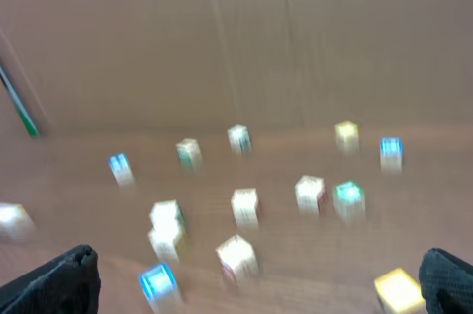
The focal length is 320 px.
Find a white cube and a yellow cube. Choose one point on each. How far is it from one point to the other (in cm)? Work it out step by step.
White cube: at (236, 252), depth ≈ 34.0 cm
Yellow cube: at (396, 285), depth ≈ 27.2 cm
Difference across the image ≈ 14.3 cm
Depth difference = 34.0 - 27.2 = 6.8 cm
Total distance = √(difference across the image² + depth difference²) = √(14.3² + 6.8²) = 15.8 cm
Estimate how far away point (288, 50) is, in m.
0.585
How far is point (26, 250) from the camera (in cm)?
45.6
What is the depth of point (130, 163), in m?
0.660
